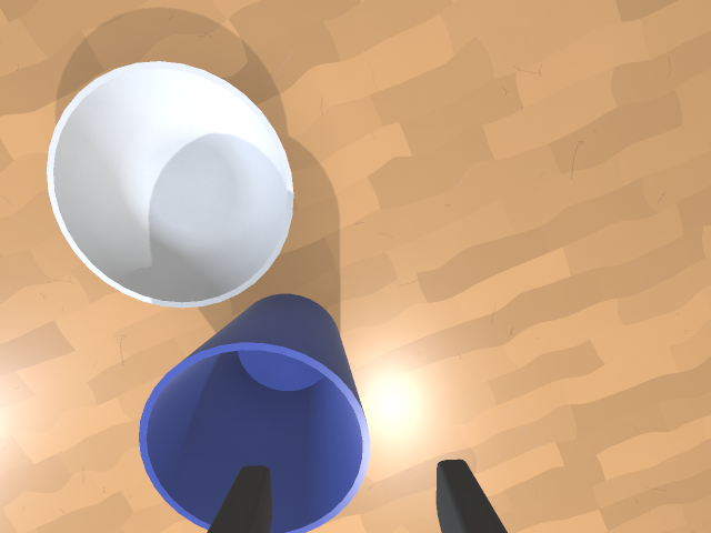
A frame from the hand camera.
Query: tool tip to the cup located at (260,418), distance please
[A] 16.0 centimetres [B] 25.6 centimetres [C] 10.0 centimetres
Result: A
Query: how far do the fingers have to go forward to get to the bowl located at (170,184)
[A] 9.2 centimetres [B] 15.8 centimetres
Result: B
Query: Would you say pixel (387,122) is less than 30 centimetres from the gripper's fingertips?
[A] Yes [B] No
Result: A
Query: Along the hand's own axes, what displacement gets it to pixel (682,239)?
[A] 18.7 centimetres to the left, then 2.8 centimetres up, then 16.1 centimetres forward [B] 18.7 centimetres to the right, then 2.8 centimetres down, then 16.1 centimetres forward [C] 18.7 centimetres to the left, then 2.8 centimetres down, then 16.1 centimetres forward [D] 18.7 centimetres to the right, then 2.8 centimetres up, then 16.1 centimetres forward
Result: D
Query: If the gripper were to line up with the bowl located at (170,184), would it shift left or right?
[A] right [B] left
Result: B
